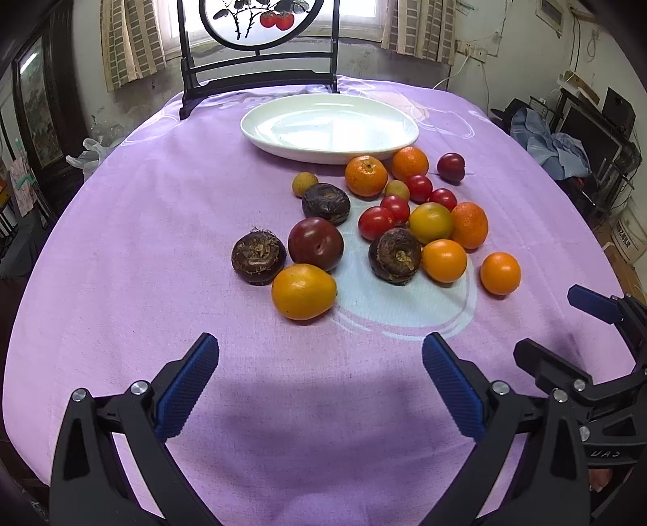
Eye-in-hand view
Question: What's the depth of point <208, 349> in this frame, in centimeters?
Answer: 10.0

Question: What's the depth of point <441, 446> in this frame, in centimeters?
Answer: 11.4

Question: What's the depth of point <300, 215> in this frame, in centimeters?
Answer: 22.9

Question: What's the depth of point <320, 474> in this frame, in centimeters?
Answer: 10.8

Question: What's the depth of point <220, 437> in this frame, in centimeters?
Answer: 11.8

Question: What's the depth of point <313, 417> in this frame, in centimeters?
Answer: 13.0

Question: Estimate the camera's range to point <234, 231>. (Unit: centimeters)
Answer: 21.6

